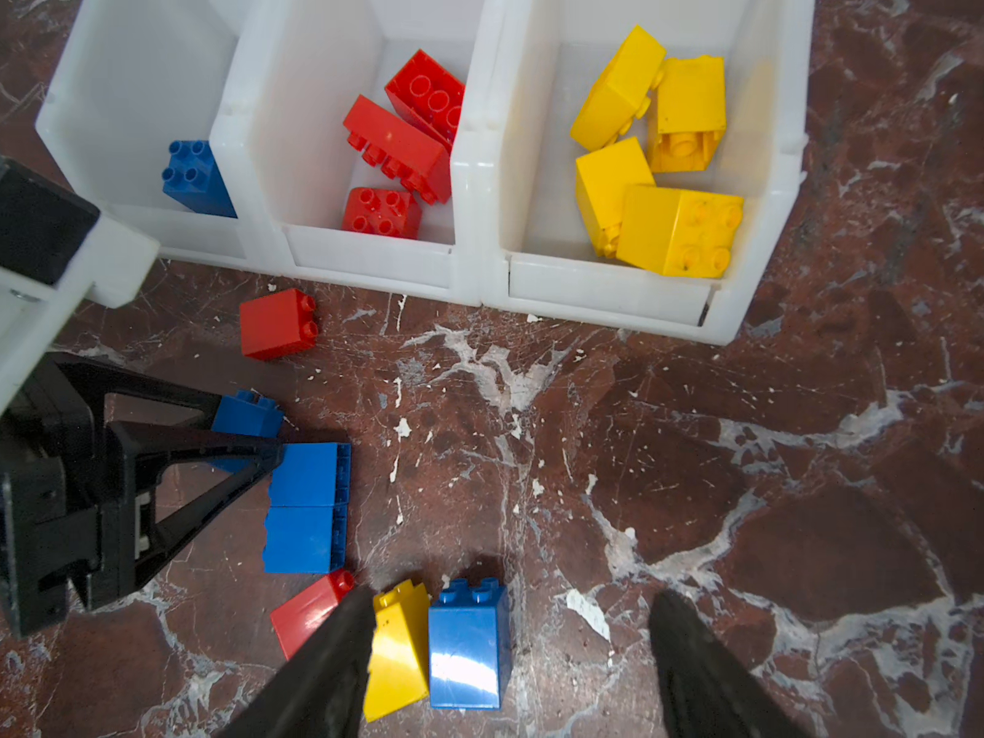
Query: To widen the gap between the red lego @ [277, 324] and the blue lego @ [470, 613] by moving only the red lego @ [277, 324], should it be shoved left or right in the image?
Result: Left
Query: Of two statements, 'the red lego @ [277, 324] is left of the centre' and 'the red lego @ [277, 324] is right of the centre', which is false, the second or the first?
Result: The second
